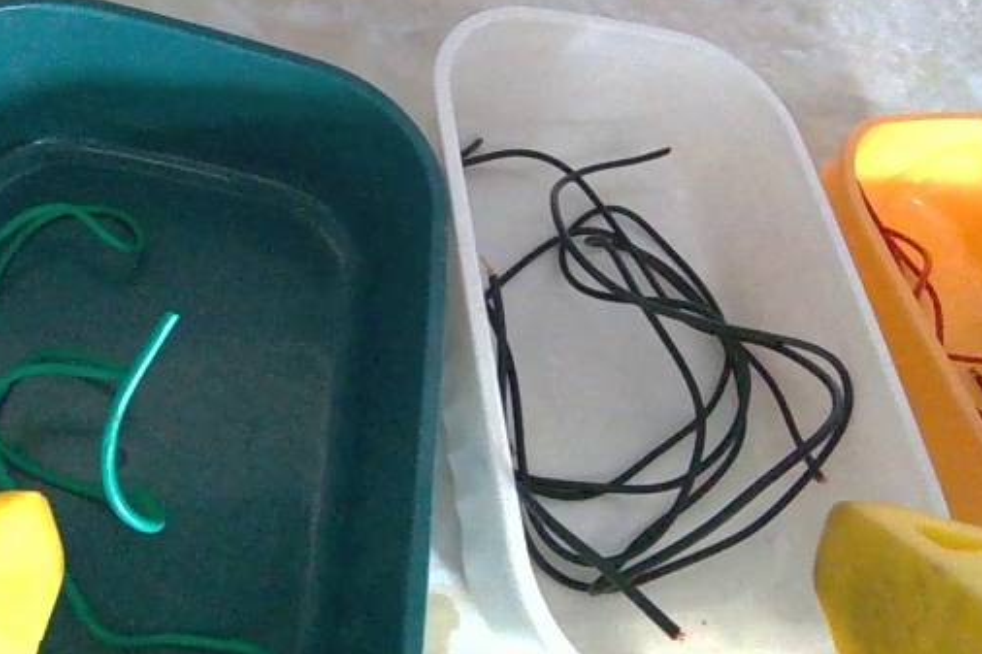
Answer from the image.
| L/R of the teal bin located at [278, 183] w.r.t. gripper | left |
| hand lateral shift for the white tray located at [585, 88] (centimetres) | right 6.5 |
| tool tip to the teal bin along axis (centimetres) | 20.2 |
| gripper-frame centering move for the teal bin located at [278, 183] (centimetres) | left 6.0, down 2.9 |
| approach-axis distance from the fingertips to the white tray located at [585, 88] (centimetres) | 26.6 |
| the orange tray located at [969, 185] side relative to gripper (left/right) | right |
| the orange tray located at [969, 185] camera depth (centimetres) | 39.0 |
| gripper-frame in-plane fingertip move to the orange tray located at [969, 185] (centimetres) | right 27.5, down 6.5 |
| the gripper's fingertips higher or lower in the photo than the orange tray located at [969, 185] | lower |
